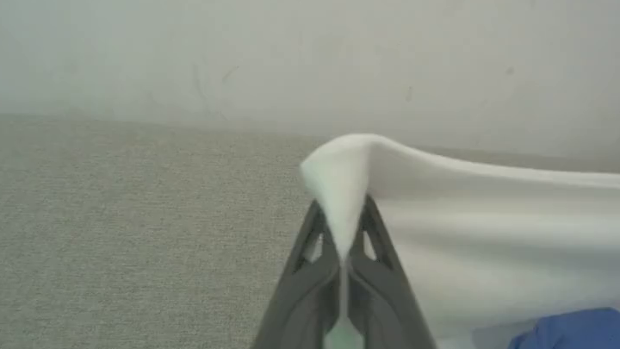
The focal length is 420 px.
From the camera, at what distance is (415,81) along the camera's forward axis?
0.496 metres

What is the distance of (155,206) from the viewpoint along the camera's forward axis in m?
0.343

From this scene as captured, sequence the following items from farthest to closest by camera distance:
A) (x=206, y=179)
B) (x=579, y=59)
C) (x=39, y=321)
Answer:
1. (x=579, y=59)
2. (x=206, y=179)
3. (x=39, y=321)

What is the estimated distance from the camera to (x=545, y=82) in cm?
48.8

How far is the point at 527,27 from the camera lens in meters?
0.445

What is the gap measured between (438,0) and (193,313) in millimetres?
375

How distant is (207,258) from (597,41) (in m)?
0.479

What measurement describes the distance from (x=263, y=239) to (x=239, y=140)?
0.138 m

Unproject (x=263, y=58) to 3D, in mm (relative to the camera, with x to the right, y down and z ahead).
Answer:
(-53, -133, 484)

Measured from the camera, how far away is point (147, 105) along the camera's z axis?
0.530 m

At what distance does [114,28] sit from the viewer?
46.8 centimetres

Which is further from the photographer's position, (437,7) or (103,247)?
(437,7)

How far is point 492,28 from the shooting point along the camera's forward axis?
44.8cm

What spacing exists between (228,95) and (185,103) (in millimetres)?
54

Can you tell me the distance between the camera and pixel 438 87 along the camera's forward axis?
500mm

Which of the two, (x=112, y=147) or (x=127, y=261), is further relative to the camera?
(x=112, y=147)

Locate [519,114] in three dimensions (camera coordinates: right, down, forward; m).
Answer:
(0.271, -0.077, 0.521)

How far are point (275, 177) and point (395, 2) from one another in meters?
0.228

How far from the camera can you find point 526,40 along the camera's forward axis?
0.455 meters

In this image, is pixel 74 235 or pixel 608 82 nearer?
pixel 74 235

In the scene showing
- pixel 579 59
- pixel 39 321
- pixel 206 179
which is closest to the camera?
pixel 39 321

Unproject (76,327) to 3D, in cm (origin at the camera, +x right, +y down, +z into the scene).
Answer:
(-13.1, 8.6, 25.8)

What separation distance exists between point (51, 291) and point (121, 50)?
0.299 metres
